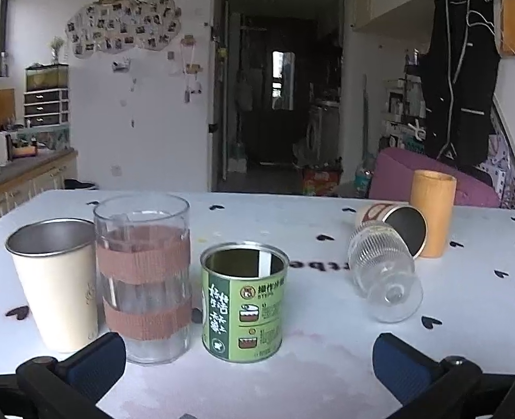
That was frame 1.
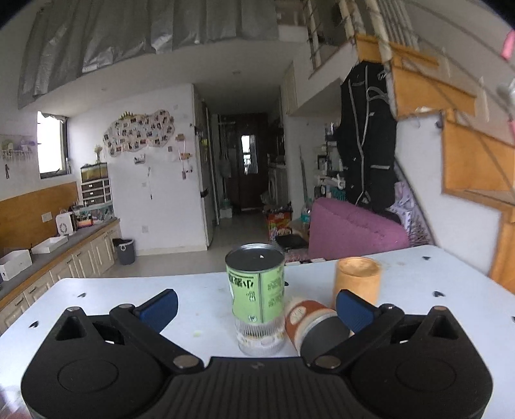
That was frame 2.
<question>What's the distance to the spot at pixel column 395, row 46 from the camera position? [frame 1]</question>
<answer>2.489 m</answer>
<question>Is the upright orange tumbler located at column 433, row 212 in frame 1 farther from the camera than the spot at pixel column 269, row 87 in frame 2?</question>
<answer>No</answer>
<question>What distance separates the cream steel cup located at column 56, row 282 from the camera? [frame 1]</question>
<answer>0.273 m</answer>
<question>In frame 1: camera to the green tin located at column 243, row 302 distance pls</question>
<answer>0.294 m</answer>
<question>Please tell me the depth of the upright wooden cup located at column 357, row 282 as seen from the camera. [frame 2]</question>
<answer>0.289 m</answer>
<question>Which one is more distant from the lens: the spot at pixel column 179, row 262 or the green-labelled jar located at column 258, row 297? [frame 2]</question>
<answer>The spot at pixel column 179, row 262</answer>
